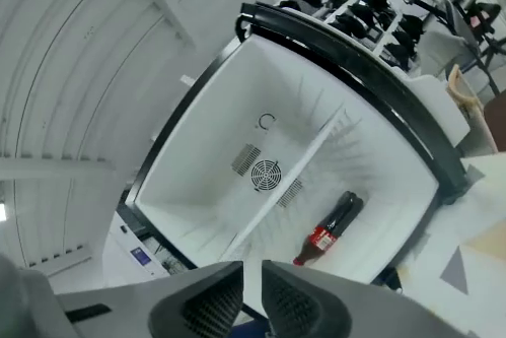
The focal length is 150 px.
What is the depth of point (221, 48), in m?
1.665
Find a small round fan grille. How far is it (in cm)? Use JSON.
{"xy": [267, 175], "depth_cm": 40.1}
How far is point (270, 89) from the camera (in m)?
0.314
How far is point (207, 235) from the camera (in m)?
0.316
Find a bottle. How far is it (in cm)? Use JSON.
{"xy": [330, 225], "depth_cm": 34.3}
